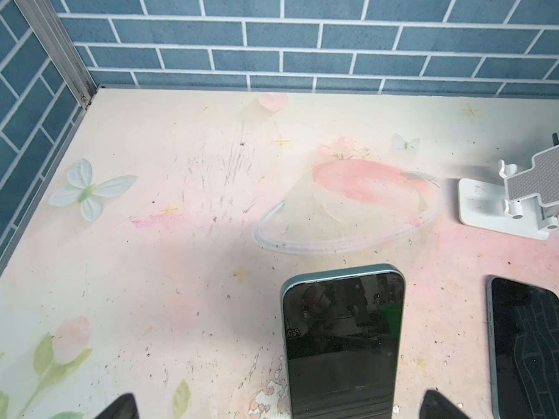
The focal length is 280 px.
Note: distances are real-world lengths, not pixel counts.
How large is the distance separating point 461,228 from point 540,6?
13.72 inches

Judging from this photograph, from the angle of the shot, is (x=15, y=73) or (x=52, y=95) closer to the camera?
(x=15, y=73)

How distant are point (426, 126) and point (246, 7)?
34.0 centimetres

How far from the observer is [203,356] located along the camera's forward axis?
0.287 m

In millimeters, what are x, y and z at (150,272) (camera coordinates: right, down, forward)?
(-158, 74, 342)

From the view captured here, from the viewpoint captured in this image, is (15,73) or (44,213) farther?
(15,73)

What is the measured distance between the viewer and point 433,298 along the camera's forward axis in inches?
12.77

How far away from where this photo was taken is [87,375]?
0.277 meters

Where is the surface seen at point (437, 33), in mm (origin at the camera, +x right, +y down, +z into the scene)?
(255, -263, 495)

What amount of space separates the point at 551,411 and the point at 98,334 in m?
0.462

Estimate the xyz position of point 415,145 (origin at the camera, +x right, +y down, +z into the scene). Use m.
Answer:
(0.214, -0.090, 0.464)

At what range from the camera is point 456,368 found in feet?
0.925

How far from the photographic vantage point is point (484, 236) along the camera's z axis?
14.65 inches

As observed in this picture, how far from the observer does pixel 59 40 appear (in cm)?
50.4

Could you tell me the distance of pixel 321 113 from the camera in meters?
0.506

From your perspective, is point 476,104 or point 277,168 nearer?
point 277,168

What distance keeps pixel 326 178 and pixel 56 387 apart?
1.286 feet

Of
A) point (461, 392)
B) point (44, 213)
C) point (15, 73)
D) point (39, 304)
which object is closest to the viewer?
point (461, 392)

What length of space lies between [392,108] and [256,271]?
36.5cm

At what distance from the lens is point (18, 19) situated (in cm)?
45.6

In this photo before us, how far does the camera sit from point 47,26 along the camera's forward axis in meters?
0.479

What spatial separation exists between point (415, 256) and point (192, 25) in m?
0.485

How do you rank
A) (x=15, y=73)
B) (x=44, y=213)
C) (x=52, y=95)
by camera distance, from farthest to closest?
(x=52, y=95), (x=15, y=73), (x=44, y=213)
